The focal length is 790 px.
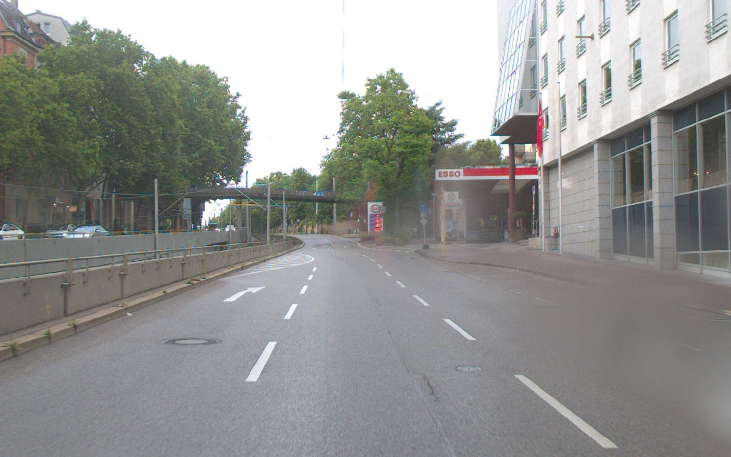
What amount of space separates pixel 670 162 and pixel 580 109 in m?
9.55

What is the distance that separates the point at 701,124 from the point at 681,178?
251 centimetres

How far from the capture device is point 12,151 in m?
57.1

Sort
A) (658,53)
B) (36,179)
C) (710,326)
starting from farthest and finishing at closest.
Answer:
1. (36,179)
2. (658,53)
3. (710,326)

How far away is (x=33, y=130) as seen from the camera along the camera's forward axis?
2340 inches

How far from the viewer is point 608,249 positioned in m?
33.9

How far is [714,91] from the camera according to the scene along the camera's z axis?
24.7 meters

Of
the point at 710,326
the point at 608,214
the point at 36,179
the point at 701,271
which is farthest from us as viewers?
the point at 36,179

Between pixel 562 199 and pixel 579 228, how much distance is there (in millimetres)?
3144

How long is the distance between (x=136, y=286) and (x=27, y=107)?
144 feet

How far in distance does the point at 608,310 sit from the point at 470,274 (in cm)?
1414

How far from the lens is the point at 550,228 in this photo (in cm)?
4359

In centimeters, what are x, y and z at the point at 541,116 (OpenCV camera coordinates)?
(912, -552, 4079)

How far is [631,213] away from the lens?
105ft

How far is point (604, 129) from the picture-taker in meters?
33.4

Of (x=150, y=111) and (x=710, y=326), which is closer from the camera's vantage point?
(x=710, y=326)

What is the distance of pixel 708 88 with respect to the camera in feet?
80.4

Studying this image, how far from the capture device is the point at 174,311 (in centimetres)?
1526

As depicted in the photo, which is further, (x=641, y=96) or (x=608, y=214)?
(x=608, y=214)

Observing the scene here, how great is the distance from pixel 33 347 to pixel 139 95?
7070 cm

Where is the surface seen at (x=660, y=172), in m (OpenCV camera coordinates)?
(10.33, -1.86, 27.48)

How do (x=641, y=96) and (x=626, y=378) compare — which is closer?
(x=626, y=378)

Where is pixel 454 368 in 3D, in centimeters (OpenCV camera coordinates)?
(104, 157, 921)
